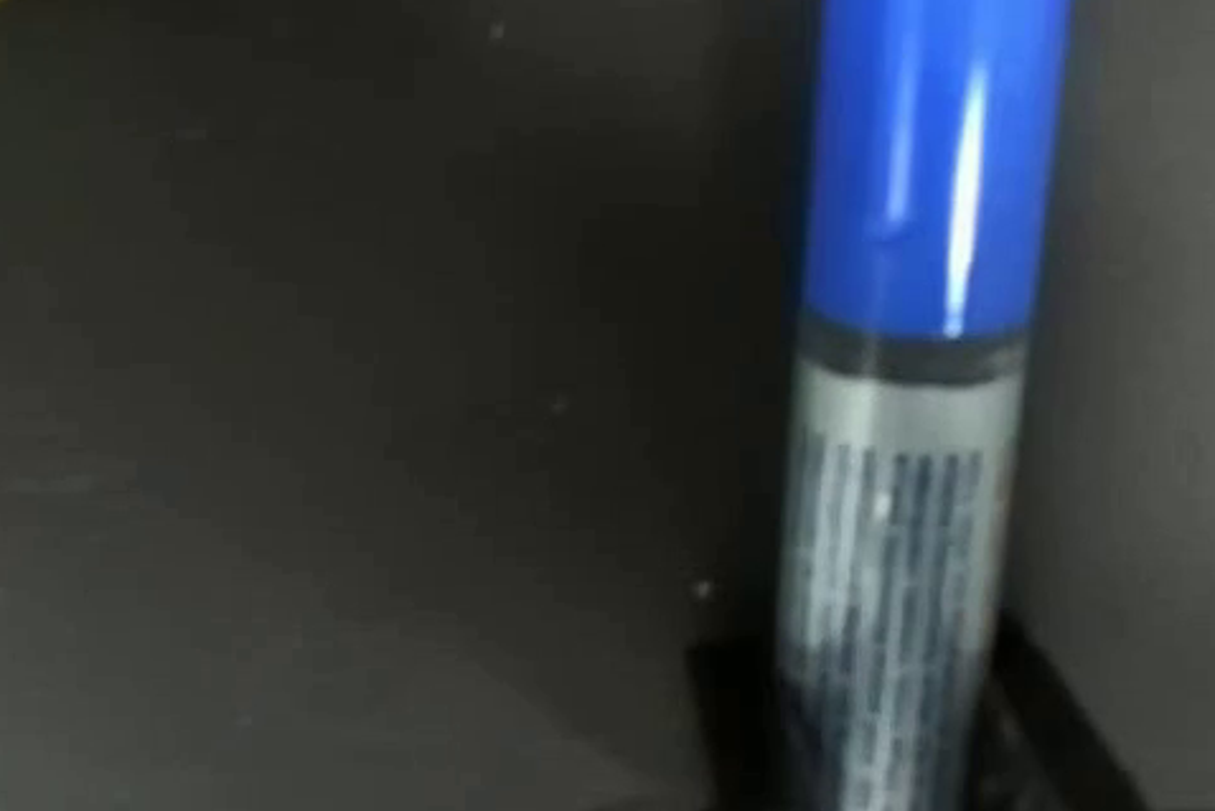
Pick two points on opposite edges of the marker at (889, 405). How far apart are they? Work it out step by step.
Real size ≈ 1.8 cm
Edges: (793, 396), (1018, 419)
Size in the image = sqrt((1018 - 793)^2 + (419 - 396)^2) = 226 px
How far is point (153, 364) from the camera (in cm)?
16.6
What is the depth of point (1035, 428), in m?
0.160
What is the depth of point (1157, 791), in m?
0.176
